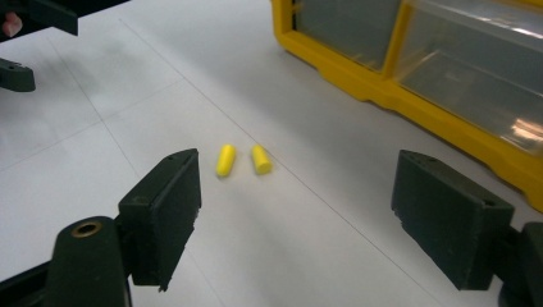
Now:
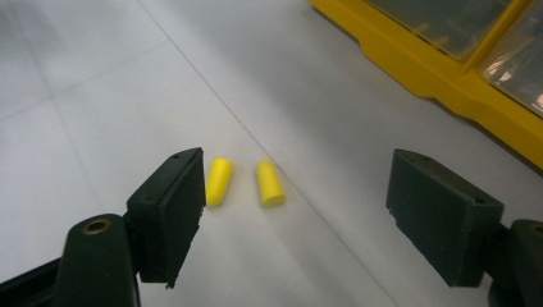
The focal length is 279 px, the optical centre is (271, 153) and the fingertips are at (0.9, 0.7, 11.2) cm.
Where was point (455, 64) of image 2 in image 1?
[377, 76]
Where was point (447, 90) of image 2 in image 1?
[375, 92]
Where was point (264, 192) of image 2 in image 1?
[257, 162]
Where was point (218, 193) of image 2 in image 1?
[226, 167]
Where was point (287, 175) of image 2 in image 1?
[272, 155]
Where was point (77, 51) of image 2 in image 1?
[116, 90]
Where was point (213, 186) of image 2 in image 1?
[222, 162]
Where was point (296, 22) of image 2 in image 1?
[273, 60]
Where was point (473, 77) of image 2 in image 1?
[389, 83]
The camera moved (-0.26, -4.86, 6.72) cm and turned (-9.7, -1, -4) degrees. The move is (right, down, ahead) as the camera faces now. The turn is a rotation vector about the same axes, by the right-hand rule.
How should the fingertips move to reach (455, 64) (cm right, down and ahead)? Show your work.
Same point in image 1: (377, 76)
Lens distortion: small
With the camera's turn undone = (377, 76) rotated by (9.7, 1, 4) degrees = (397, 30)
Parallax in x = 397 − 455 = -58 px
Pixels from centre = 397 − 271 = 126 px
Depth = (focal length × move right − pixels from centre × move ahead) / parallax = (279 × (-0.26) − 126 × 6.72) / (-58) = (-72.54 − 846.72) / (-58) = -919.26 / (-58) = 15.8 cm
Right of the camera = (x − centre x) × depth / focal length = (455 − 271) × 15.8 / 279 = 10.4 cm
Down from the camera = (y − centre y) × depth / focal length = (64 − 153) × 15.8 / 279 = -5.0 cm
From the fingertips = (right, down, depth) − fingertips = (10.4, -5.0, 15.8) − (0.9, 0.7, 11.2) = (9.5, -5.7, 4.6) cm
Between the fingers? no
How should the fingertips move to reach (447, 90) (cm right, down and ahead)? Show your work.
Same point in image 1: (375, 92)
Lens distortion: small
With the camera's turn undone = (375, 92) rotated by (9.7, 1, 4) degrees = (392, 48)
Parallax in x = 392 − 447 = -55 px
Pixels from centre = 392 − 271 = 121 px
Depth = (focal length × move right − pixels from centre × move ahead) / parallax = (279 × (-0.26) − 121 × 6.72) / (-55) = (-72.54 − 813.12) / (-55) = -885.66 / (-55) = 16.1 cm
Right of the camera ≈ 10.3 cm
Down from the camera ≈ -3.7 cm
From the fingertips = (right, down, depth) − fingertips = (10.3, -3.7, 16.1) − (0.9, 0.7, 11.2) = (9.4, -4.4, 4.9) cm
Between the fingers? no
